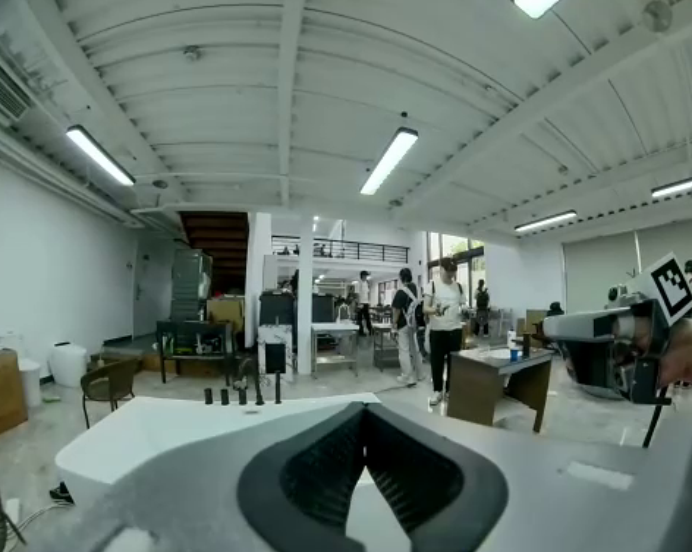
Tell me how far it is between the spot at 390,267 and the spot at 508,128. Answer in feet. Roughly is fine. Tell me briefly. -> Around 11 ft.
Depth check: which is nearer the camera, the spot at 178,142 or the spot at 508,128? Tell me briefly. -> The spot at 508,128 is closer to the camera.
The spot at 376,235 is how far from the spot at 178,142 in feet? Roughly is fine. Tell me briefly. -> About 12 ft, straight-line.
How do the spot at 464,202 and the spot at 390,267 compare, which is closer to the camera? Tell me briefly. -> That would be the spot at 464,202.
